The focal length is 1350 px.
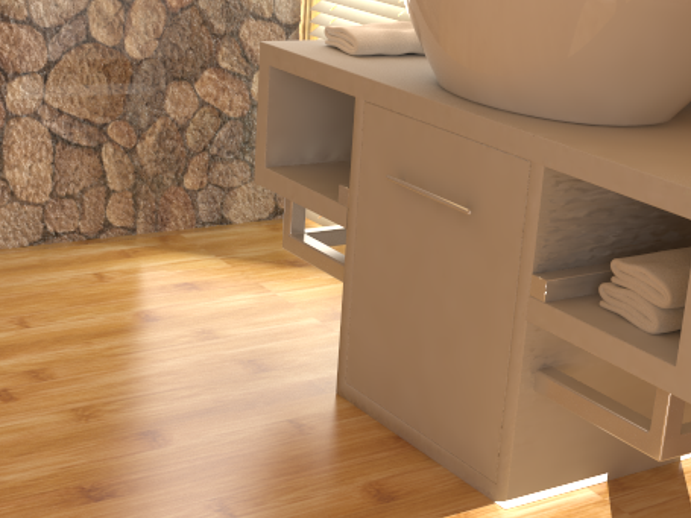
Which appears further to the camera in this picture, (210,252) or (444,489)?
(210,252)

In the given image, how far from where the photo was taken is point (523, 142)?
6.18 feet

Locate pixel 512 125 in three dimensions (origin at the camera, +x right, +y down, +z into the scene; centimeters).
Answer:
(24, -19, 191)

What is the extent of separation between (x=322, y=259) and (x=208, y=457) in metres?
0.48

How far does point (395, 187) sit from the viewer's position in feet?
7.10

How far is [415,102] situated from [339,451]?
57 cm

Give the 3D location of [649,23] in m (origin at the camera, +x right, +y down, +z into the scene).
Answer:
(0.41, -0.32, 1.82)

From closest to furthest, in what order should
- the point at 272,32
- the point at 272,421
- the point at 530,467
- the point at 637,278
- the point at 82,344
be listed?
the point at 637,278 < the point at 530,467 < the point at 272,421 < the point at 82,344 < the point at 272,32

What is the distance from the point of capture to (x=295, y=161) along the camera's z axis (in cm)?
255

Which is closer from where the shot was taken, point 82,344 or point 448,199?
point 448,199

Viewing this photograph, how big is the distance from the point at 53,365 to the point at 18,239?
0.67 m

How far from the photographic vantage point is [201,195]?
325 centimetres

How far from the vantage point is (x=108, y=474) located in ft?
6.73

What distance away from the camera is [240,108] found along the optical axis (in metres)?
3.24

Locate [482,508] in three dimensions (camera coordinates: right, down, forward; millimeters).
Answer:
(206, 375, 2014)

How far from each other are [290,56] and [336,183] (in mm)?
239

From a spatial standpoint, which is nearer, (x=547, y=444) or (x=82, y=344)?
(x=547, y=444)

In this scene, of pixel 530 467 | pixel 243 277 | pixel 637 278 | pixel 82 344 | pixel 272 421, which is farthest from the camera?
pixel 243 277

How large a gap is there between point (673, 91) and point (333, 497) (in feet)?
2.56

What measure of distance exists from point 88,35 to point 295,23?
1.71 feet

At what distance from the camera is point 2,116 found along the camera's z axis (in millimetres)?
2933

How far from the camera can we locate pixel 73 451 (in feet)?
6.95

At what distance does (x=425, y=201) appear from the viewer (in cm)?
210
